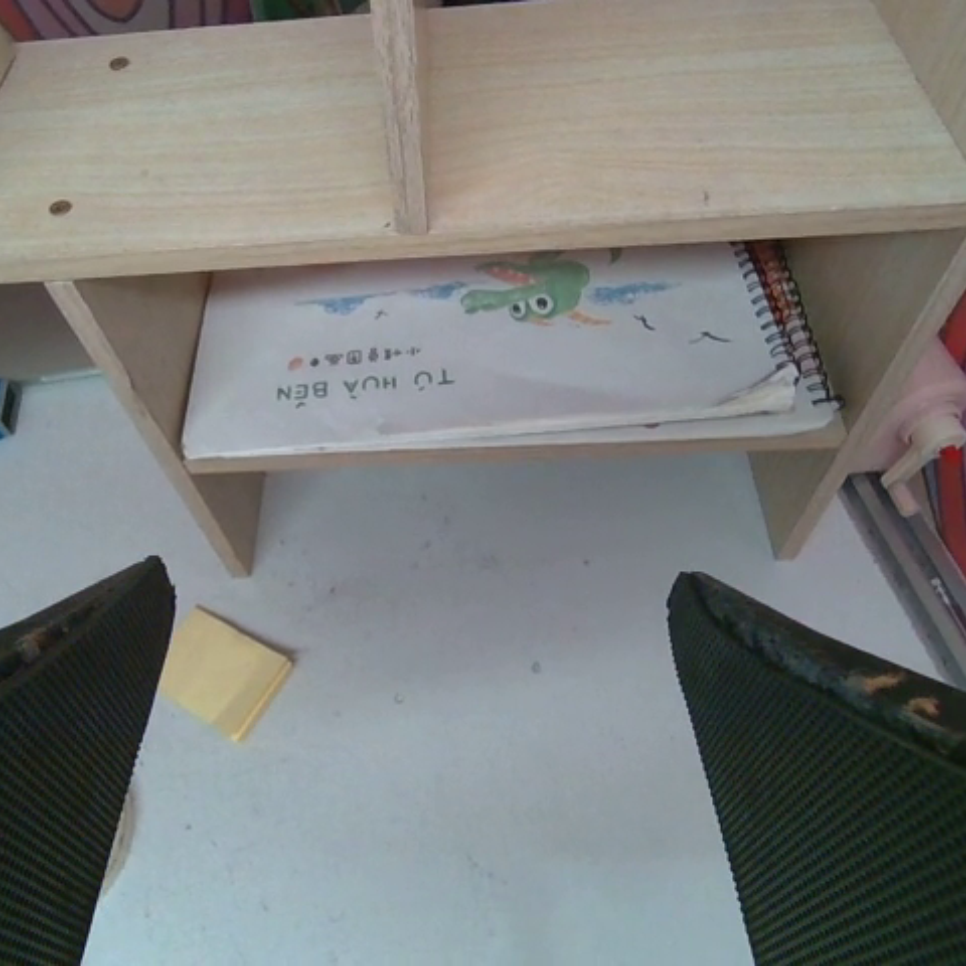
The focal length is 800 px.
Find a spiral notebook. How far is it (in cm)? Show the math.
Pixel: (638, 343)
Edges: (196, 365), (809, 336)
Apparent size = √((809 - 196)² + (365 - 336)²) = 614 px
Physical size ≈ 29.6 cm
Distance from the camera = focal length × physical size / apparent size = 800 × 29.6 / 614 = 38.6 cm
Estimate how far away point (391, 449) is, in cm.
36.7
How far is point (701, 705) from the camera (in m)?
0.134
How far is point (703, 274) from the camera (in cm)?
39.3
